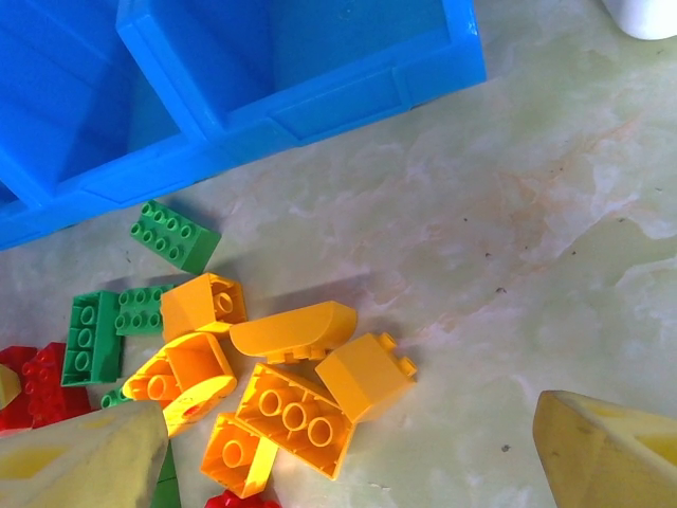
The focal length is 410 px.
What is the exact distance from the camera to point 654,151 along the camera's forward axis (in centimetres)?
19.0

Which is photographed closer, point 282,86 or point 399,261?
point 399,261

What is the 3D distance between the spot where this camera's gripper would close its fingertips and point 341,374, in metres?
0.100

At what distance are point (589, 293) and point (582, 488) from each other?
13.1 centimetres

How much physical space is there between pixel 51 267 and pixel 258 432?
10.96 inches

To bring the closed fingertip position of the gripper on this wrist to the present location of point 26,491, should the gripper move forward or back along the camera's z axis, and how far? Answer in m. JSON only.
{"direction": "back", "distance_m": 0.035}

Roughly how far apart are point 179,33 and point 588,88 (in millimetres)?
214

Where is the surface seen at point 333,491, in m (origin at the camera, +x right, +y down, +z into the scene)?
(-0.004, 0.121, 0.209)

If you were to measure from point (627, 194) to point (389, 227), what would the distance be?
11.6 centimetres

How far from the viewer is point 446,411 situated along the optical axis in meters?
0.197

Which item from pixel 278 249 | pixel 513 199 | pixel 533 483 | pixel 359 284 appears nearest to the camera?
pixel 533 483

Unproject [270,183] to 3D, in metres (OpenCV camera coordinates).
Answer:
(-0.049, -0.049, 0.282)

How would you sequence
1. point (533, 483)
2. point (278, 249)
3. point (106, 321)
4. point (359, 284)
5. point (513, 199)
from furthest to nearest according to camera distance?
point (106, 321) > point (278, 249) > point (359, 284) > point (513, 199) > point (533, 483)

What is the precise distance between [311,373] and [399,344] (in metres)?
0.053

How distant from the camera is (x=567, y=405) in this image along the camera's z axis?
0.264 feet

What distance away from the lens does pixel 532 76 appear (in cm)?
22.4

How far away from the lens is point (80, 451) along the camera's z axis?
6.8cm

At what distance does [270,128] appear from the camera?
0.234 meters

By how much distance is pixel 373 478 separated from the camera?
202 millimetres

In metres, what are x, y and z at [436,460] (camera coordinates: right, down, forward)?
(0.045, 0.097, 0.193)

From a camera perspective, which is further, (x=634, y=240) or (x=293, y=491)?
(x=293, y=491)

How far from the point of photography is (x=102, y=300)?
28.9 cm

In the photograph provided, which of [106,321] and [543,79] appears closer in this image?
[543,79]

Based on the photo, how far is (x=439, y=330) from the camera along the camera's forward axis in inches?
8.22

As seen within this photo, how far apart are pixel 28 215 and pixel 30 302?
0.102 metres

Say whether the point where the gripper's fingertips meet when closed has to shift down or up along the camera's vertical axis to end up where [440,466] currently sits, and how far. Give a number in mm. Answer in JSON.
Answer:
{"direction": "down", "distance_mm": 63}

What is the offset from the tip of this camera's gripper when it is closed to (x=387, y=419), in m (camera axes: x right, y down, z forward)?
(0.022, 0.047, 0.114)
